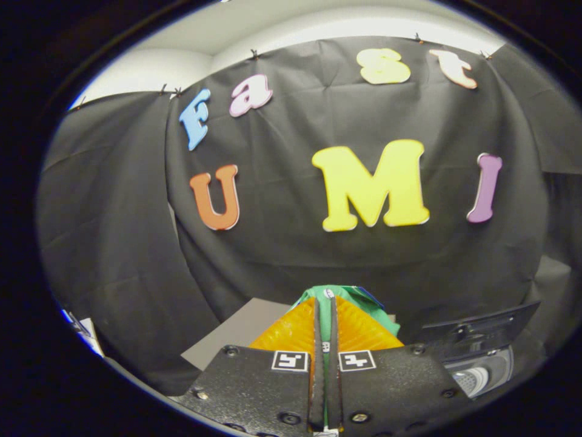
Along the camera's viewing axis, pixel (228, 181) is 74 centimetres out.
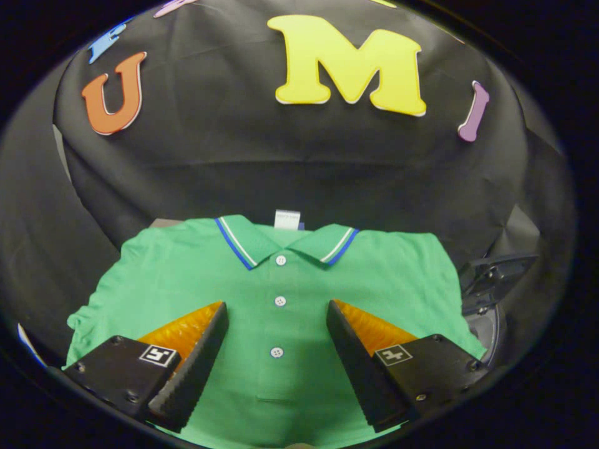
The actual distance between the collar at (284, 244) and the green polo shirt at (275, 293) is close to 6 centimetres.
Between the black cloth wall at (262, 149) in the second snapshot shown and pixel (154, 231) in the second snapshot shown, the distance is 33 centimetres.
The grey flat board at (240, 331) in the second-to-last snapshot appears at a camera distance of 36 centimetres.
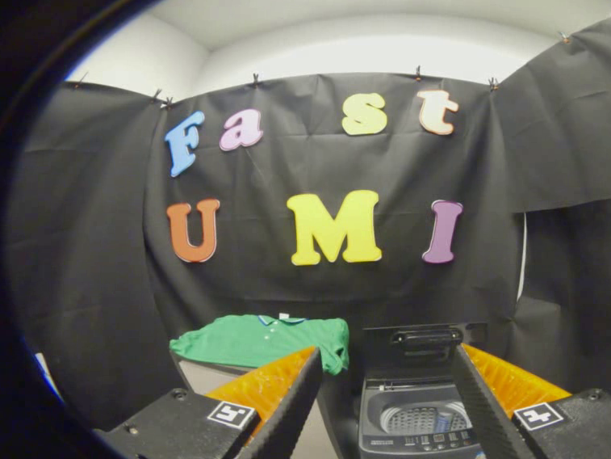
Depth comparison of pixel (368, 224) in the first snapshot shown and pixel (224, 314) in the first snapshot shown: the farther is pixel (224, 314) in the first snapshot shown.
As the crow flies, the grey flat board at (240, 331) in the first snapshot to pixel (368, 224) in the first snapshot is 51 centimetres.
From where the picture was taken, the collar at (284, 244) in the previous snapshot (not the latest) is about 20 centimetres away.
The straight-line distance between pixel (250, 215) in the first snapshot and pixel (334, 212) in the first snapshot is 32 centimetres.
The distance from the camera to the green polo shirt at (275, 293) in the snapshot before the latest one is 16 centimetres.
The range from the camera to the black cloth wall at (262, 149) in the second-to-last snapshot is 44 centimetres.
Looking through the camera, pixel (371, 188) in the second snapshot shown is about 55 centimetres away.
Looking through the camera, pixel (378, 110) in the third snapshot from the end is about 48 centimetres away.
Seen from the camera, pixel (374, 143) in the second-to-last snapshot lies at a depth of 44 centimetres.
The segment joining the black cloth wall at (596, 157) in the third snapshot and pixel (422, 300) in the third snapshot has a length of 90 centimetres.
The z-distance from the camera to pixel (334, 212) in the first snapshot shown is 62 centimetres.
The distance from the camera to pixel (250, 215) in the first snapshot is 74 centimetres.
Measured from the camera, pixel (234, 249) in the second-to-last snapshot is 19 centimetres away.
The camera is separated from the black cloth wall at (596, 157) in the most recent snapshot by 31 centimetres.
